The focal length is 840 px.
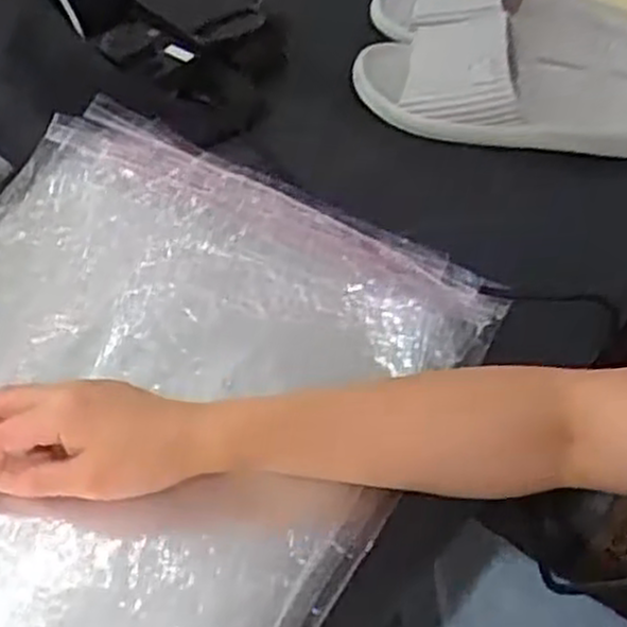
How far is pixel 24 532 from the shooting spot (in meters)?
0.451

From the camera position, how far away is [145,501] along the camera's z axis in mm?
457

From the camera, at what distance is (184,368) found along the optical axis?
1.685 feet

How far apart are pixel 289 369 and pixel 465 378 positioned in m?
0.111

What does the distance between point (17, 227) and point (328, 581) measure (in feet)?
1.017

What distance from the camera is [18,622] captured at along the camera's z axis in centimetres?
41.5

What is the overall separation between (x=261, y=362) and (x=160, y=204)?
135mm

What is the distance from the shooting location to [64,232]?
1.838 feet

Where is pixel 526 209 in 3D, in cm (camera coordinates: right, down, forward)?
(16.5, -8.0, 65.0)

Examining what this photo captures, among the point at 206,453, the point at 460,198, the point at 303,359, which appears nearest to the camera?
the point at 206,453

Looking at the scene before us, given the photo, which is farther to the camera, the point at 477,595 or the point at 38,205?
the point at 477,595

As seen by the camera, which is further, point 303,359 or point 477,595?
point 477,595

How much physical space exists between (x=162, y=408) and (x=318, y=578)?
12.1 cm

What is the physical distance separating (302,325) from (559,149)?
31.4 cm

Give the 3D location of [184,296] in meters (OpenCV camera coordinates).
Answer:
(-0.082, -0.011, 0.538)

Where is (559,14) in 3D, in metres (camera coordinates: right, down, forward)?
(0.233, -0.284, 0.799)

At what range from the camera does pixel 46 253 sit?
552 millimetres

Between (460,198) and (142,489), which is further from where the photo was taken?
(460,198)

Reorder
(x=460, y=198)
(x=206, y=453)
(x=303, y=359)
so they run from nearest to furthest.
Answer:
(x=206, y=453)
(x=303, y=359)
(x=460, y=198)

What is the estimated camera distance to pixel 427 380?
0.478 metres

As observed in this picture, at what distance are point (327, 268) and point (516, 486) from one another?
0.598 feet

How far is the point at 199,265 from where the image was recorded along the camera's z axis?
1.798 feet

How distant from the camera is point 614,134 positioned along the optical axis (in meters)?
0.712
